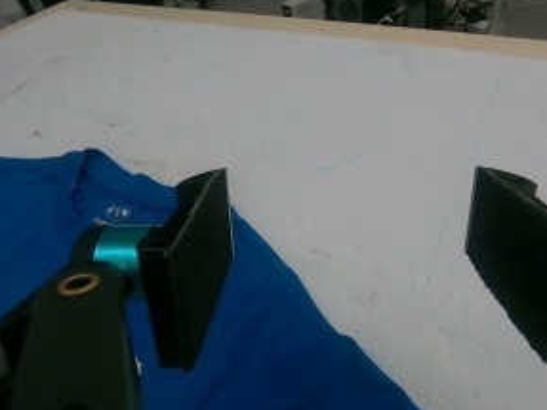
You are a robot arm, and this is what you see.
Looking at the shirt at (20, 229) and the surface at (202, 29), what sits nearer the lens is the shirt at (20, 229).
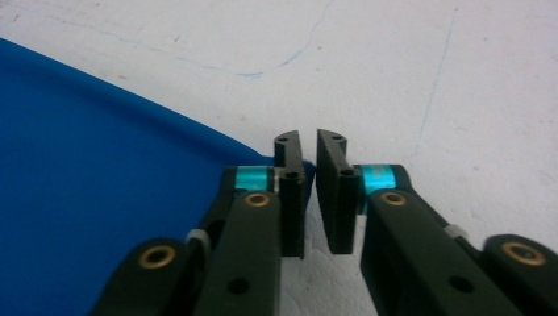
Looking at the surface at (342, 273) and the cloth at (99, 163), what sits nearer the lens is the surface at (342, 273).
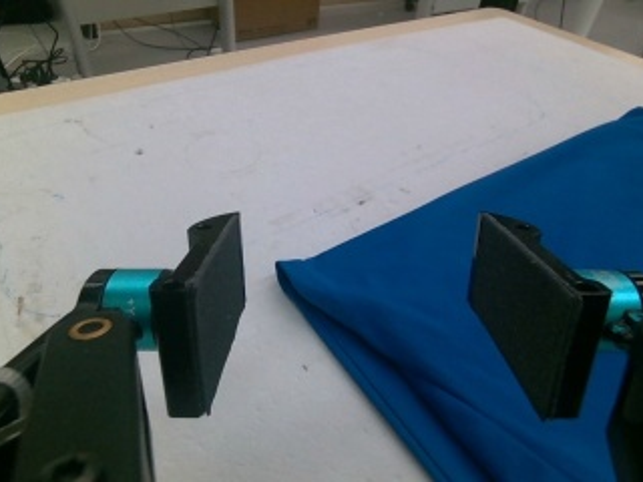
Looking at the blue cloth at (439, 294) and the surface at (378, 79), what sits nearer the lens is the blue cloth at (439, 294).
